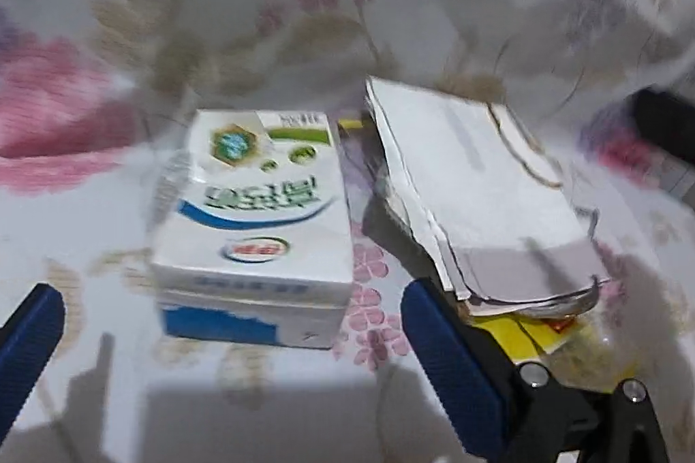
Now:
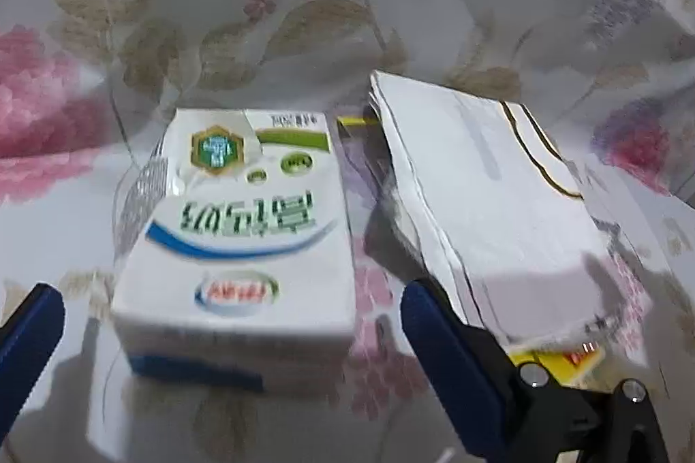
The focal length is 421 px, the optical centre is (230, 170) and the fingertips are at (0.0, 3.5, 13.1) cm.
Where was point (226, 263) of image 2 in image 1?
[244, 231]
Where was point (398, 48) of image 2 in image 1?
[390, 57]
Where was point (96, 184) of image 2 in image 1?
[125, 178]
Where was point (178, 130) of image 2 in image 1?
[200, 128]
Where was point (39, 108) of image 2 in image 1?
[74, 110]
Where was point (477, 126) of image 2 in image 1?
[462, 126]
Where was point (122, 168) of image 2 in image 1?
[147, 165]
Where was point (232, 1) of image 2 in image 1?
[246, 18]
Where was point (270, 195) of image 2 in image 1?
[280, 180]
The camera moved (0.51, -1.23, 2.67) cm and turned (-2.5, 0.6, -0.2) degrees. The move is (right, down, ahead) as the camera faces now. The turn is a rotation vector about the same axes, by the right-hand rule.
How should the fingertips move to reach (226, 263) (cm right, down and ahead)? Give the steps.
In image 1: (244, 231)
Lens distortion: small
With the camera's turn undone = (244, 231) rotated by (2.5, -0.6, 0.2) degrees = (239, 212)
Shift in y = 212 - 263 = -51 px
Pixels from centre = 212 - 170 = 42 px
Depth = (focal length * move down - pixels from centre * move ahead) / shift = (421 * (-1.23) - 42 * 2.67) / (-51) = (-517.83 - 112.14) / (-51) = -629.97 / (-51) = 12.4 cm
Right of the camera = (x - centre x) * depth / focal length = (226 - 230) * 12.4 / 421 = -0.1 cm
Down from the camera = (y - centre y) * depth / focal length = (263 - 170) * 12.4 / 421 = 2.7 cm
From the fingertips = (right, down, depth) - fingertips = (-0.1, 2.7, 12.4) - (0.0, 3.5, 13.1) = (-0.1, -0.8, -0.7) cm
If I closed now, would that point be between the fingertips? yes
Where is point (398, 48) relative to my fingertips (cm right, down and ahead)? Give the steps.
In image 1: (390, 57)
Lens distortion: significant, but it mostly cancels in the depth
With the camera's turn undone = (390, 57) rotated by (2.5, -0.6, 0.2) degrees = (387, 38)
Shift in x = 387 - 398 = -11 px
Pixels from centre = 387 - 230 = 157 px
Depth = (focal length * move right - pixels from centre * move ahead) / shift = (421 * 0.51 - 157 * 2.67) / (-11) = (214.71 - 419.19) / (-11) = -204.48 / (-11) = 18.6 cm
Right of the camera ~ 8.1 cm
Down from the camera ~ -5.9 cm
From the fingertips = (right, down, depth) - fingertips = (8.1, -5.9, 18.6) - (0.0, 3.5, 13.1) = (8.1, -9.4, 5.5) cm
If I closed now, would that point be between the fingertips? no
